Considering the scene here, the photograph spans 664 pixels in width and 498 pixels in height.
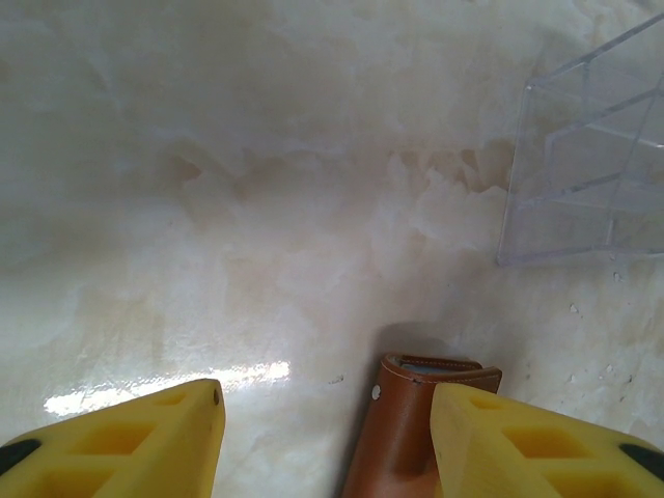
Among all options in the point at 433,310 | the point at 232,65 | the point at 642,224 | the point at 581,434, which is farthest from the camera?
the point at 642,224

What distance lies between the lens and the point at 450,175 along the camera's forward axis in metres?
0.192

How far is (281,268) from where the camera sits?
0.159m

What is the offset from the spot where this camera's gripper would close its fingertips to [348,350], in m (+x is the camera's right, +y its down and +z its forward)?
(0.009, 0.009, 0.088)

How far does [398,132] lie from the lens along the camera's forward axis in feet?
0.571

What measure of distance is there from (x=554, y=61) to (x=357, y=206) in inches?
5.60

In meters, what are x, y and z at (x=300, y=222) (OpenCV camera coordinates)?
(-0.010, -0.012, 0.159)

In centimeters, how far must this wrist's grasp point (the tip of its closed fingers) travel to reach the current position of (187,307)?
7.2

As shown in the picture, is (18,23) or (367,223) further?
(367,223)

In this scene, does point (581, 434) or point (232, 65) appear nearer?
point (581, 434)

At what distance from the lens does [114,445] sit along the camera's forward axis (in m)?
0.072

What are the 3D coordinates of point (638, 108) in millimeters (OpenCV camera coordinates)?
(202, -93, 260)

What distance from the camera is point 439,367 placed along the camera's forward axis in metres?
0.195

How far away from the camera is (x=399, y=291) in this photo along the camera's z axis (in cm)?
19.0

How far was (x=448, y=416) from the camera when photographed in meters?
0.082

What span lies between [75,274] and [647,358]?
0.413 meters

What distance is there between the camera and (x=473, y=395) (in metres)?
0.082

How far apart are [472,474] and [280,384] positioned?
10.8cm

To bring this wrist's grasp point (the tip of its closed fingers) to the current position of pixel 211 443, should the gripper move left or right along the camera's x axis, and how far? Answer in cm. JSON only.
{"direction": "left", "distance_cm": 2.5}

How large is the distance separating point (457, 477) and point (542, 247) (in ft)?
0.638

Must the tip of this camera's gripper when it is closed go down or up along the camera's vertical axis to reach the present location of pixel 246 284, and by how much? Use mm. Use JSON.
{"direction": "up", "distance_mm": 22}

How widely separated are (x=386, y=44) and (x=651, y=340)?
33.5 centimetres

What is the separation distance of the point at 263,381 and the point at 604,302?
252 millimetres

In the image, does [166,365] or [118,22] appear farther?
[166,365]

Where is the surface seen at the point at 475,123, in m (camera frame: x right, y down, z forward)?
(0.072, -0.061, 0.194)

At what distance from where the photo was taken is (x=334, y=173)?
163 millimetres

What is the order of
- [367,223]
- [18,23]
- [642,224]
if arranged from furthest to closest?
[642,224]
[367,223]
[18,23]
